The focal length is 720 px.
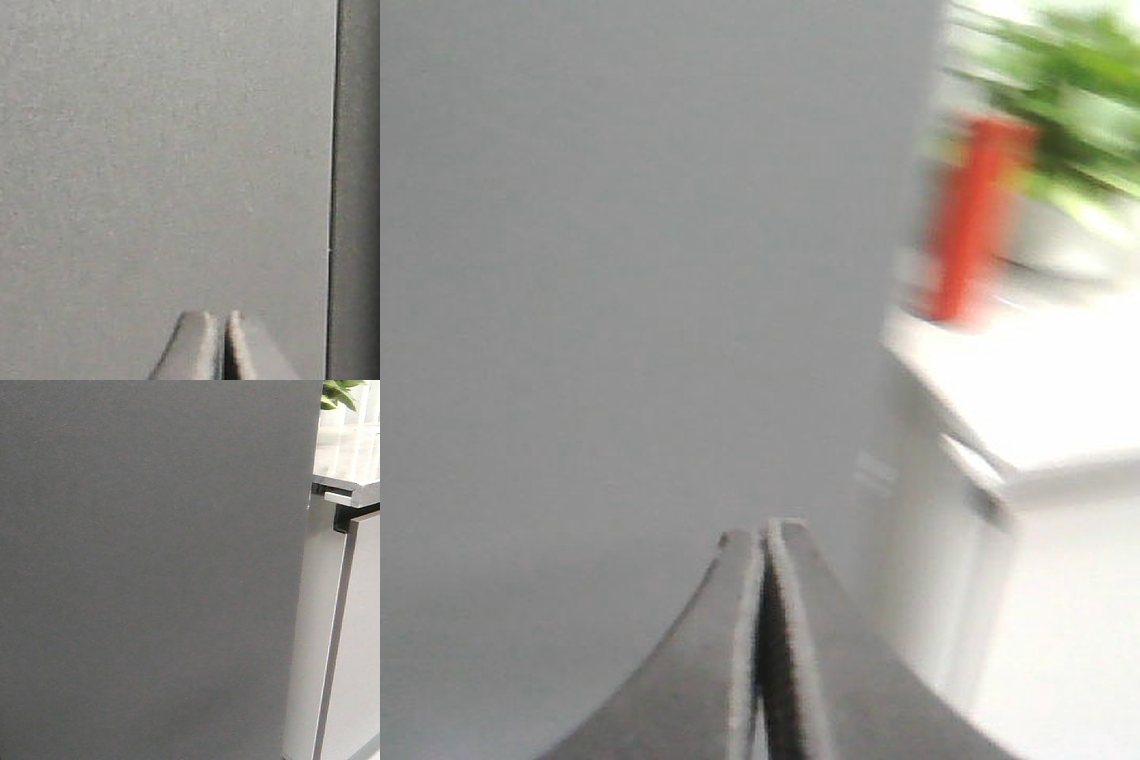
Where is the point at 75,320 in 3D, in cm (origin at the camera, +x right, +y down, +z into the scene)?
(-3.4, 3.9, 21.9)

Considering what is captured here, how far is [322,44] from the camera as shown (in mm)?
231

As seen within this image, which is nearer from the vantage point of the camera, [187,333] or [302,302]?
[187,333]

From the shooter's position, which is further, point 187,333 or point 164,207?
point 164,207

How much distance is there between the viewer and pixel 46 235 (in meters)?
0.211

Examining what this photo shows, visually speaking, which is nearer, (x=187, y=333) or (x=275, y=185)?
(x=187, y=333)

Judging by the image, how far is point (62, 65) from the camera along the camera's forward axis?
0.670 feet

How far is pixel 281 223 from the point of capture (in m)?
0.238

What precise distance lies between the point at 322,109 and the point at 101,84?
0.074 m

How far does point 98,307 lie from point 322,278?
0.081 meters

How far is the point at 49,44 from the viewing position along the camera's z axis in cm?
20.1

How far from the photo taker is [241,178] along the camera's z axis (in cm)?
23.1

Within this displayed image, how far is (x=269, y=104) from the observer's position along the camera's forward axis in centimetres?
23.0

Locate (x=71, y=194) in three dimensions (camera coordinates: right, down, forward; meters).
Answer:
(-0.035, 0.001, 0.212)

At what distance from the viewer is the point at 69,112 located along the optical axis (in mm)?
208

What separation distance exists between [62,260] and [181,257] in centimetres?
3.8

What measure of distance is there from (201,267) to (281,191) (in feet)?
0.118

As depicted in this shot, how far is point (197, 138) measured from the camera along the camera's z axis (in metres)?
0.224

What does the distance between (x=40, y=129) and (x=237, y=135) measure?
62mm

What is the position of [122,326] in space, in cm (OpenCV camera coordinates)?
(-2.1, 4.2, 22.6)

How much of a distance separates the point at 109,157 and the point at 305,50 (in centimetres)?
7.2
